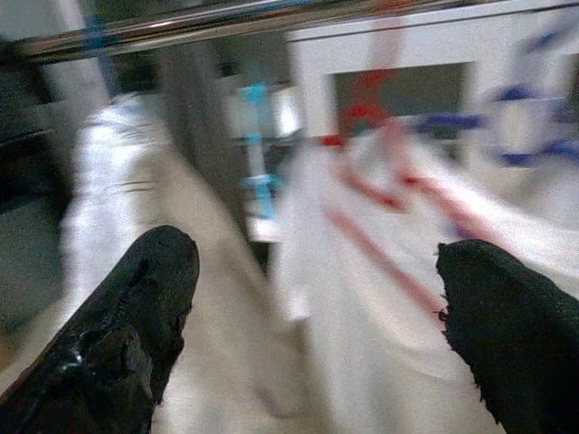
the surface at 504,212 z distance from camera (cm):
23.5
the surface at 185,264 camera range (cm):
9.2
the surface at 504,212 / the surface at 275,280 distance (cm):
31.7
farthest of the surface at 560,333 and the surface at 153,183:
surface at 153,183
depth diff the surface at 330,96 - the surface at 126,227 (cm):
48.9
